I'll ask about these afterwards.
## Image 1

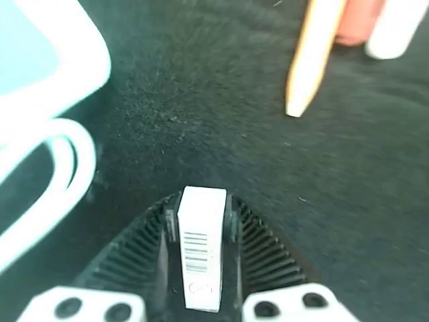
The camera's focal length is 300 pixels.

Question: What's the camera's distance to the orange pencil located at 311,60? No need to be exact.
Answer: The z-distance from the camera to the orange pencil located at 311,60 is 13 cm.

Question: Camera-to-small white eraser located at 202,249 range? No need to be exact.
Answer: The range from the camera to the small white eraser located at 202,249 is 13 cm.

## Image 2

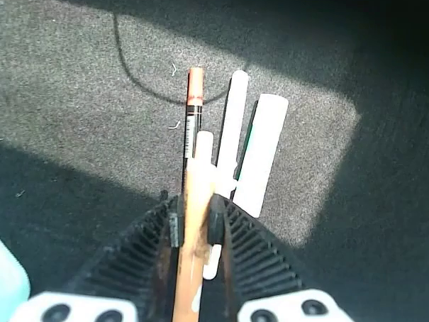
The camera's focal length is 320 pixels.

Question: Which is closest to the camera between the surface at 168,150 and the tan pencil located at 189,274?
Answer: Of the surface at 168,150 and the tan pencil located at 189,274, the shallower in depth is the tan pencil located at 189,274.

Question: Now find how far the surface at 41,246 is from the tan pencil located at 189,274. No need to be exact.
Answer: A straight line from the tan pencil located at 189,274 to the surface at 41,246 would be 12 cm long.

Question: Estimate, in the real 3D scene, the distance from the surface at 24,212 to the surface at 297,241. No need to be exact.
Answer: Measured point to point, the surface at 24,212 and the surface at 297,241 are 19 cm apart.

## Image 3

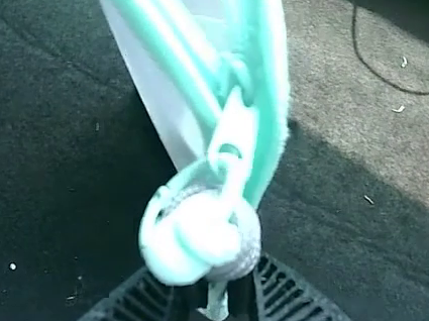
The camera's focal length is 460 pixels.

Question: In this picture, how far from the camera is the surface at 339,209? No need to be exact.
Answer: The depth of the surface at 339,209 is 29 cm.

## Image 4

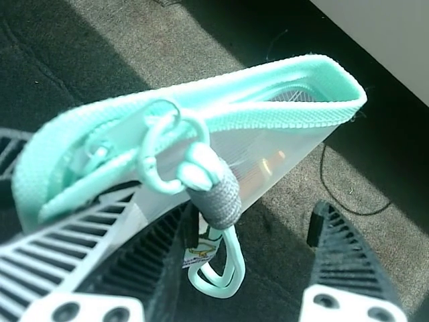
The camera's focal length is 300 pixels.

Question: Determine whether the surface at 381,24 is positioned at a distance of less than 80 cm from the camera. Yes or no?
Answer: yes

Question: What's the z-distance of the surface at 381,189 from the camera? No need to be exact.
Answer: From where the picture was taken, the surface at 381,189 is about 34 cm away.

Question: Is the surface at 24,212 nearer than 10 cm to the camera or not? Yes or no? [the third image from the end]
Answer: no

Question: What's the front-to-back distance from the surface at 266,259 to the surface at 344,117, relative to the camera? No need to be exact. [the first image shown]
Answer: The surface at 344,117 is farther from the camera than the surface at 266,259 by 5 cm.

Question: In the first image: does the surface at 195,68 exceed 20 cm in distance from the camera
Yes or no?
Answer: no

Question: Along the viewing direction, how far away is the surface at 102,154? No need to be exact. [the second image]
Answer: The surface at 102,154 lies at roughly 22 cm from the camera.

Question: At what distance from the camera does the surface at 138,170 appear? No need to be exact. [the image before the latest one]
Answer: The surface at 138,170 sits 29 cm from the camera.

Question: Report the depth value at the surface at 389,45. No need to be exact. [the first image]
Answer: The surface at 389,45 lies at roughly 13 cm from the camera.

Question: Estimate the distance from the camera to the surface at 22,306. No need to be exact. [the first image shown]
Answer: The surface at 22,306 sits 20 cm from the camera.

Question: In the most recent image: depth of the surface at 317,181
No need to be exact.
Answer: Relative to the camera, the surface at 317,181 sits at a depth of 33 cm.

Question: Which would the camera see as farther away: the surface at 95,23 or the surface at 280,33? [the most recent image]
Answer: Between the surface at 95,23 and the surface at 280,33, the object deeper in the scene is the surface at 280,33.

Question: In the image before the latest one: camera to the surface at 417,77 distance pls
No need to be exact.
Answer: The camera is separated from the surface at 417,77 by 33 cm.

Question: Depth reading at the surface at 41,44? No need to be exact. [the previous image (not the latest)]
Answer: The range from the camera to the surface at 41,44 is 30 cm.

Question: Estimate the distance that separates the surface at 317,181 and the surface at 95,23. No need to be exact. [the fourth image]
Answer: The Euclidean distance from the surface at 317,181 to the surface at 95,23 measures 30 cm.

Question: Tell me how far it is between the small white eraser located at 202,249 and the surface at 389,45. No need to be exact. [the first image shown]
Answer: The surface at 389,45 lies at a distance from the small white eraser located at 202,249 of about 12 cm.

